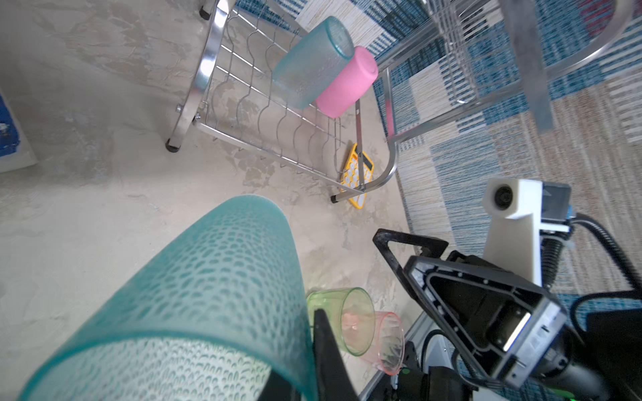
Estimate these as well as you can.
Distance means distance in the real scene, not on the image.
Operator: Distance of the point at (x=78, y=287) relative to the point at (x=375, y=199)? Answer in a sentence.
Robot: That's roughly 55.5 centimetres.
Operator: Which is farther away in this picture, the point at (x=42, y=91) or the point at (x=340, y=35)? Answer in a sentence.
Robot: The more distant is the point at (x=340, y=35).
Operator: does the point at (x=452, y=82) sit closer to the lens than the point at (x=105, y=166) does
Answer yes or no.
Robot: No.
Operator: Does the camera see the point at (x=375, y=199) at a greater distance than the point at (x=106, y=279)? Answer yes or no.
Robot: Yes.
